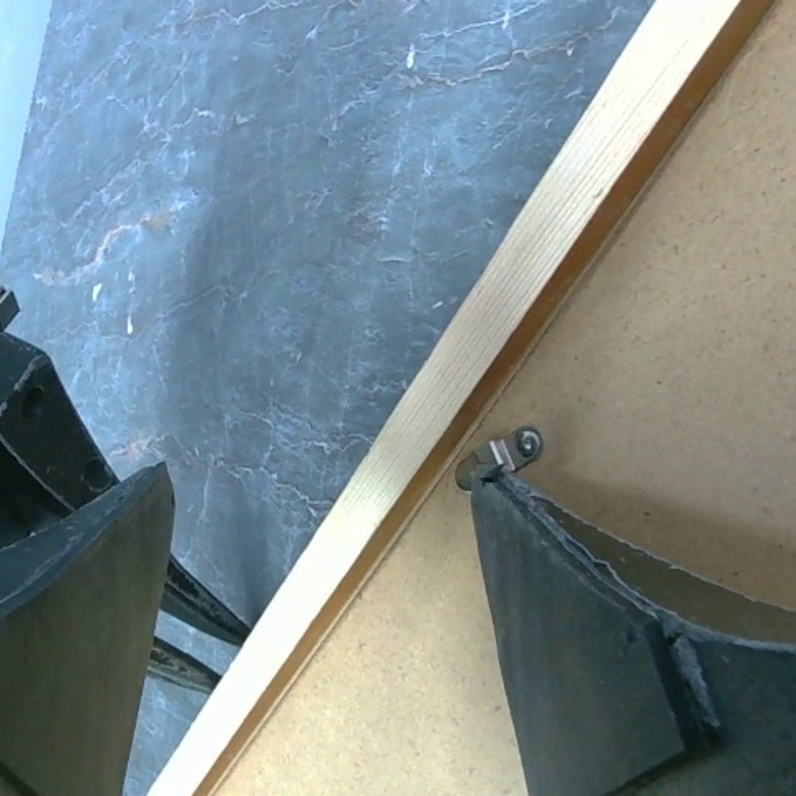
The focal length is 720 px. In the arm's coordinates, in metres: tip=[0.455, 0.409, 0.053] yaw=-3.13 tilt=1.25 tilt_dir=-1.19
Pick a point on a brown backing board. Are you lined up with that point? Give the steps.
Brown backing board: pixel (775, 382)
Spot straight below the gripper: (399, 487)
Offset right in the picture ≈ 0.078 m
Offset up in the picture ≈ 0.012 m
Picture right, in the arm's axes = (cos(yaw), sin(yaw)) = (cos(-3.13), sin(-3.13)) = (-1.000, -0.012)
Picture up, in the arm's axes = (-sin(yaw), cos(yaw)) = (0.012, -1.000)
Move = offset right × picture right + offset up × picture up = 0.078 × (-1.000, -0.012) + 0.012 × (0.012, -1.000) = (-0.078, -0.013) m
New position = tip + move = (0.455, 0.409) + (-0.078, -0.013) = (0.377, 0.396) m
Length of the move = √((-0.078)² + (-0.013)²) = 0.079 m
Lined up (within 0.02 m)? 0.079 ≥ 0.02, so no
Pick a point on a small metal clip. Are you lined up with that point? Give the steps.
Small metal clip: pixel (501, 456)
Spot straight below the gripper: (399, 487)
Offset right in the picture ≈ 0.025 m
Offset up in the picture ≈ 0.005 m
Picture right, in the arm's axes = (cos(yaw), sin(yaw)) = (cos(-3.13), sin(-3.13)) = (-1.000, -0.012)
Picture up, in the arm's axes = (-sin(yaw), cos(yaw)) = (0.012, -1.000)
Move = offset right × picture right + offset up × picture up = 0.025 × (-1.000, -0.012) + 0.005 × (0.012, -1.000) = (-0.025, -0.005) m
New position = tip + move = (0.455, 0.409) + (-0.025, -0.005) = (0.430, 0.404) m
Length of the move = √((-0.025)² + (-0.005)²) = 0.025 m
Lined up (within 0.02 m)? 0.025 ≥ 0.02, so no
